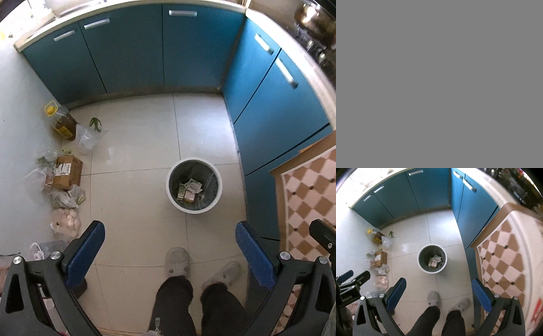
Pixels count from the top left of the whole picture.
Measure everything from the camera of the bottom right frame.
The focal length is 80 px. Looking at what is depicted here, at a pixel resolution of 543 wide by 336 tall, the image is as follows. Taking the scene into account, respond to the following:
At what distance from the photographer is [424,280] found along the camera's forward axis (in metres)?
0.84

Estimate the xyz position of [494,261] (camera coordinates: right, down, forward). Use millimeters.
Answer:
(222, 27, 257)

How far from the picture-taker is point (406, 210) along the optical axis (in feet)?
2.92

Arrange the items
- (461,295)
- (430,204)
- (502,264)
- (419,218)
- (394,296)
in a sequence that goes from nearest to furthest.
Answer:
1. (394,296)
2. (502,264)
3. (461,295)
4. (430,204)
5. (419,218)

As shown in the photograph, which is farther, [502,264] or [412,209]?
[412,209]

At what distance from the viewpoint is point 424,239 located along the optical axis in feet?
3.13

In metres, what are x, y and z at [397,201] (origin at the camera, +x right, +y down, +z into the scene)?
(-0.489, -0.637, 0.676)

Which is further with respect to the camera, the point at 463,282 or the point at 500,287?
the point at 463,282

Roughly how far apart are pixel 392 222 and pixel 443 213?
82.1cm

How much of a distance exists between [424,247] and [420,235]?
38.4cm

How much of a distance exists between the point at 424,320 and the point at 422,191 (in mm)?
1187

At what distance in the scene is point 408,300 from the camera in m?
0.80

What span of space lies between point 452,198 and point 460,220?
32.3 cm

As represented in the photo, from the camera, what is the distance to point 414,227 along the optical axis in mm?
1010

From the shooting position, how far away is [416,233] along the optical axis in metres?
0.98

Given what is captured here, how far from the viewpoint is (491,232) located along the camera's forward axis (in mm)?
246

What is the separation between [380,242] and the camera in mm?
967
